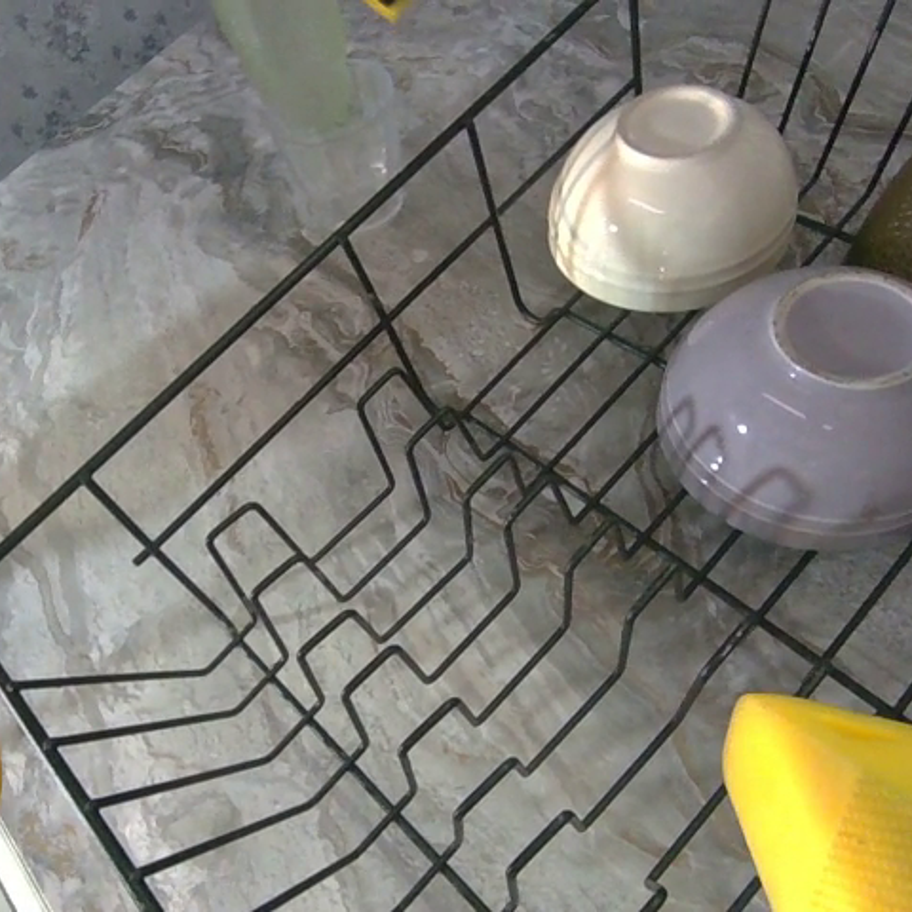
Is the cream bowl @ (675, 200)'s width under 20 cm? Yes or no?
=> yes
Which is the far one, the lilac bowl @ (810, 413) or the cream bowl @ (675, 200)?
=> The cream bowl is deeper.
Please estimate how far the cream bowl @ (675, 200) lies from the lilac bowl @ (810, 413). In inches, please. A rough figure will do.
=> It comes to 5 in.
